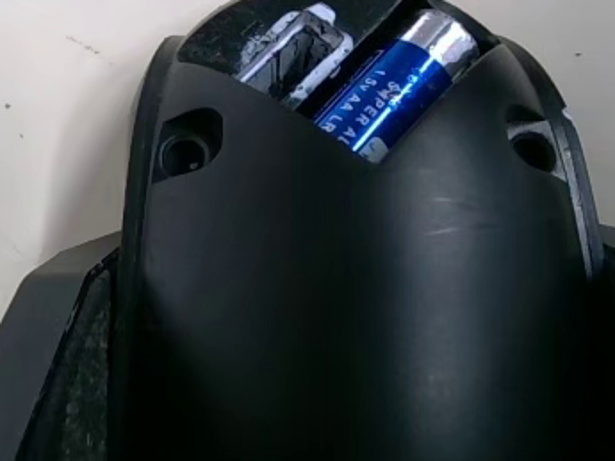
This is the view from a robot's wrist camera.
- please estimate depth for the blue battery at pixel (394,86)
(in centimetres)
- about 8.9 centimetres
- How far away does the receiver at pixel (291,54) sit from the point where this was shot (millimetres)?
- about 92 millimetres
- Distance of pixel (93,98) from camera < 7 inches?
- yes
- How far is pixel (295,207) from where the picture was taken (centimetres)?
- about 8.1 centimetres
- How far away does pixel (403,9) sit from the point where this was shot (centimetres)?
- about 9.9 centimetres
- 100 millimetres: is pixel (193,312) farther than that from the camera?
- no
